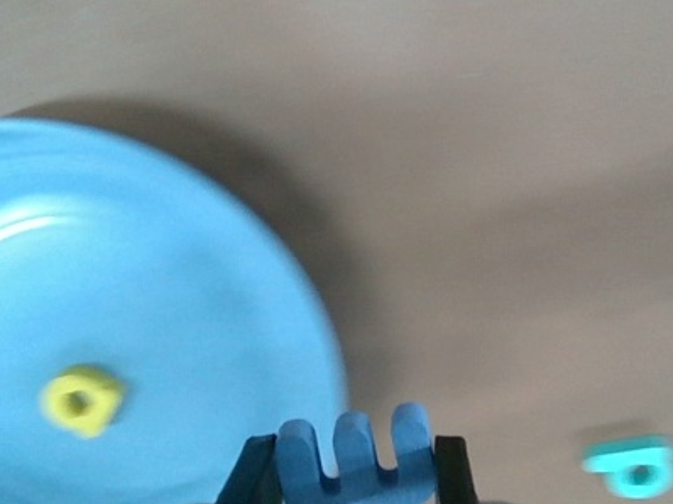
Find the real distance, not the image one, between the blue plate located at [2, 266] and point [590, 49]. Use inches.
About 8.6 inches.
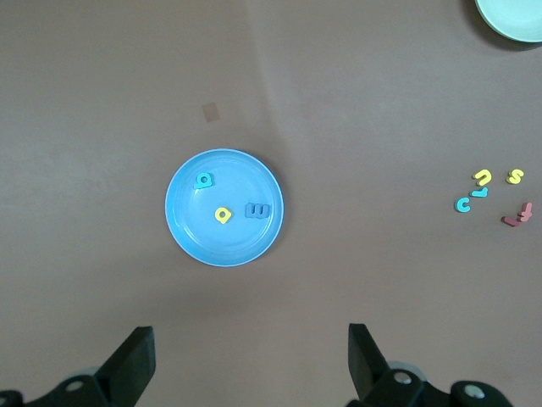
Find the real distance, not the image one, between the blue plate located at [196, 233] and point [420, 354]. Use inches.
About 18.1 inches.
